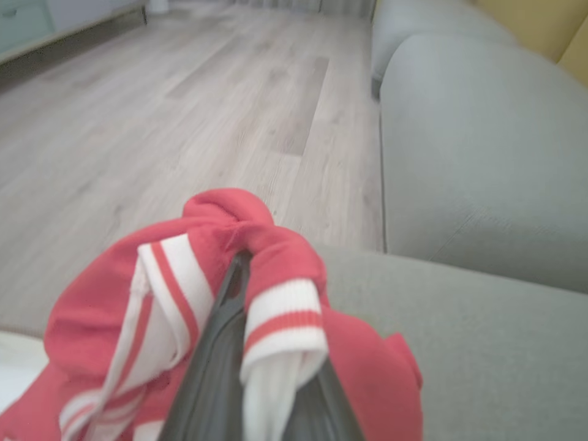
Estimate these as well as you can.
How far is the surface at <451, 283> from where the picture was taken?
13.7in
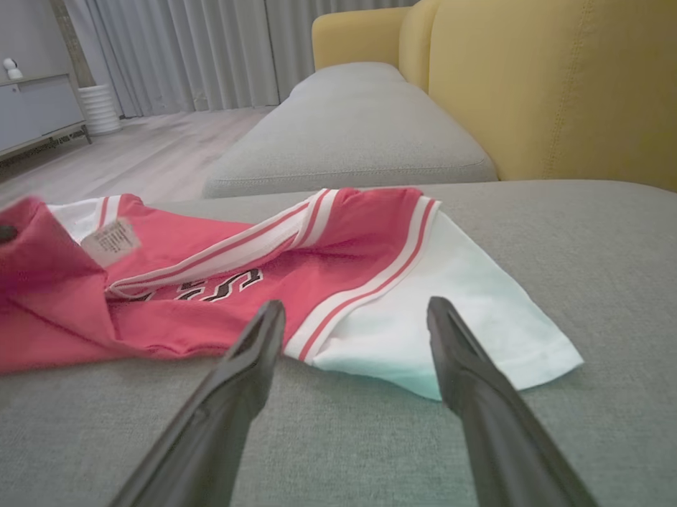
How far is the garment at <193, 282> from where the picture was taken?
10.0in
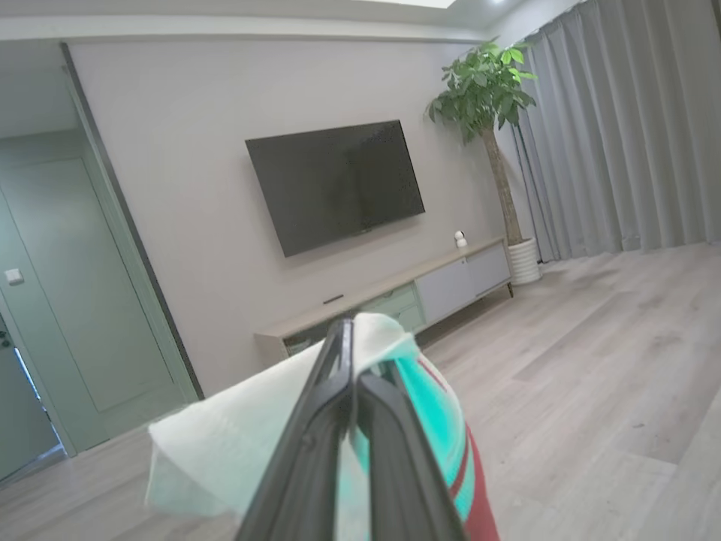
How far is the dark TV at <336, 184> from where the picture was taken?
101.1in
